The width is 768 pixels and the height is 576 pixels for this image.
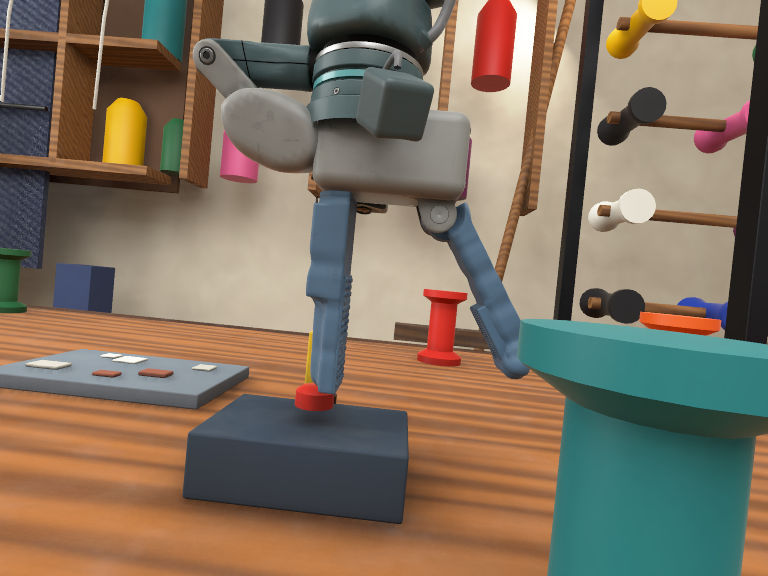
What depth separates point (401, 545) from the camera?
0.763 feet

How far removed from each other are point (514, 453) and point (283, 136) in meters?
0.316

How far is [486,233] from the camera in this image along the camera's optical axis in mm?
2626

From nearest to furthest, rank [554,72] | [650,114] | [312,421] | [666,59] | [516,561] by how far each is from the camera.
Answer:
[516,561]
[312,421]
[650,114]
[554,72]
[666,59]

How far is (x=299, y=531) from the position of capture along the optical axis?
0.775 ft

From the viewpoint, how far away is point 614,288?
2.597 metres

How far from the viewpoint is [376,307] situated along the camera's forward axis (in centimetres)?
266.1

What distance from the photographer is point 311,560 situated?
21.3 centimetres

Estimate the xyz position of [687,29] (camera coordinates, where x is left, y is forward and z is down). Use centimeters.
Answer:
(-92.6, 134.1, -78.9)

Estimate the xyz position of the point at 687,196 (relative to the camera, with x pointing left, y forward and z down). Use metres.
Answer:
(-1.775, 2.571, -0.535)

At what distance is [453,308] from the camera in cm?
78.2

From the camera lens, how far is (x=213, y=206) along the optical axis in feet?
8.850

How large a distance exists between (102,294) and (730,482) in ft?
8.659

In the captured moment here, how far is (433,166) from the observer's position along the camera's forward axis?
231 mm

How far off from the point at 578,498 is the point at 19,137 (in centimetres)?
296.2

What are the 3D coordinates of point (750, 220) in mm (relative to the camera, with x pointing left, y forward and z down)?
(-616, 739, -113)

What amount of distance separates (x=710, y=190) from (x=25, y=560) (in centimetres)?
321.8

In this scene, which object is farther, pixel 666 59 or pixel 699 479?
pixel 666 59

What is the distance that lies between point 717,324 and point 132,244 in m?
2.969

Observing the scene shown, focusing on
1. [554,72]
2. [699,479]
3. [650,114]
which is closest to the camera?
[699,479]

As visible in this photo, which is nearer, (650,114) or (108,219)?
(650,114)

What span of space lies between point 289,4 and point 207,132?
30.23 inches
